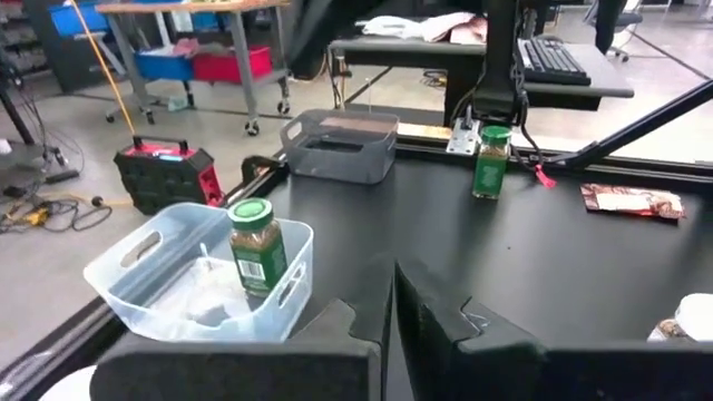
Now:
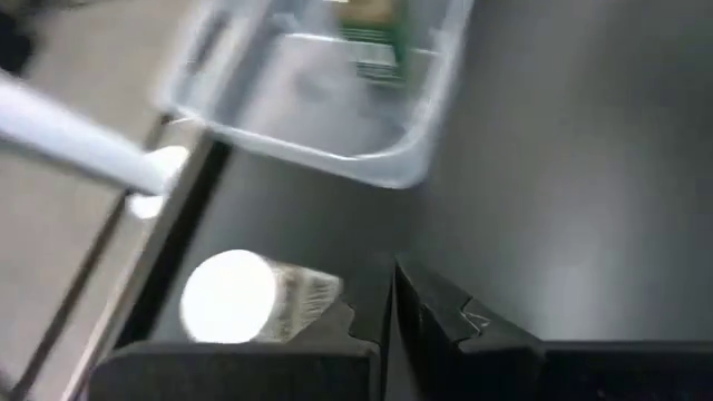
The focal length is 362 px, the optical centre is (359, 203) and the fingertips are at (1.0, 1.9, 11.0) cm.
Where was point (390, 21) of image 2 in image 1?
[263, 249]
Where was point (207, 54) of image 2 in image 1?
[138, 257]
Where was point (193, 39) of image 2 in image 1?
[132, 247]
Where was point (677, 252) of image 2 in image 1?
out of view
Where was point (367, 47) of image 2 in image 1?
[247, 265]
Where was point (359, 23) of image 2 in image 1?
[244, 248]
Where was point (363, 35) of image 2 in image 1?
[246, 256]
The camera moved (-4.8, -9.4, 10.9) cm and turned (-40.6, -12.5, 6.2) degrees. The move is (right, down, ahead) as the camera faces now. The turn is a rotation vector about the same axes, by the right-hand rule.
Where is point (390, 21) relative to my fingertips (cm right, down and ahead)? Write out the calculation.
Same point in image 1: (263, 249)
Lens distortion: small
Corrected for the turn = (263, 249) rotated by (40.6, 12.5, -6.2) degrees = (329, -24)
Parallax in x = 329 − 390 = -61 px
Pixels from centre = 329 − 359 = -30 px
Depth = (focal length × move right − pixels from centre × move ahead) ÷ parallax = (362 × (-4.8) − (-30) × 10.9) ÷ (-61) = (-1737.6 − (-327)) ÷ (-61) = -1410.6 ÷ (-61) = 23.1 cm
Right of the camera = (x − centre x) × depth ÷ focal length = (390 − 359) × 23.1 ÷ 362 = 2.0 cm
Down from the camera = (y − centre y) × depth ÷ focal length = (21 − 203) × 23.1 ÷ 362 = -11.6 cm
From the fingertips = (right, down, depth) − fingertips = (2.0, -11.6, 23.1) − (1.0, 1.9, 11.0) = (1.0, -13.5, 12.1) cm
Would closing now pinch that exact spot? no
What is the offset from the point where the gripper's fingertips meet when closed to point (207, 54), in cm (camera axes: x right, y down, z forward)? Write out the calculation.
Same point in image 1: (138, 257)
Lens distortion: too large to triangulate
Depth ≈ 28.6 cm
Right of the camera ≈ -12.1 cm
Down from the camera ≈ -12.0 cm
From the fingertips = (right, down, depth) − fingertips = (-12.1, -12.0, 28.6) − (1.0, 1.9, 11.0) = (-13.1, -13.9, 17.6) cm
Would closing now pinch that exact spot? no
